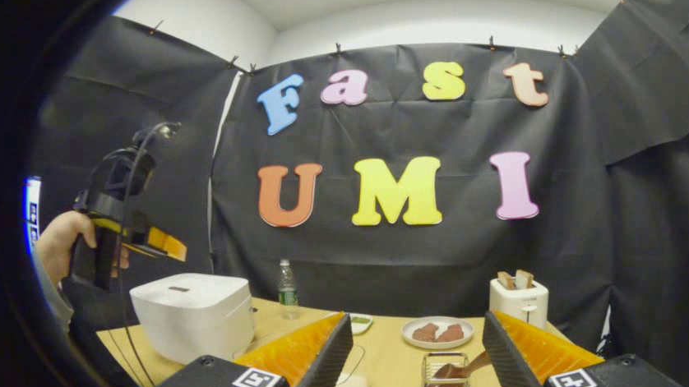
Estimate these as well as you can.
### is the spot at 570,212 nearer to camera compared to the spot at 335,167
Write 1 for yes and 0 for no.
1

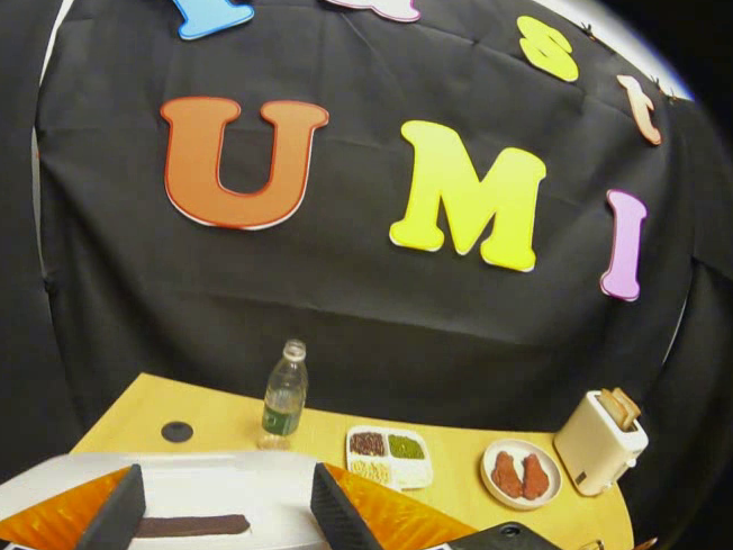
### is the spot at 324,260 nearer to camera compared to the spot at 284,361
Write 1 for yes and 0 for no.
0

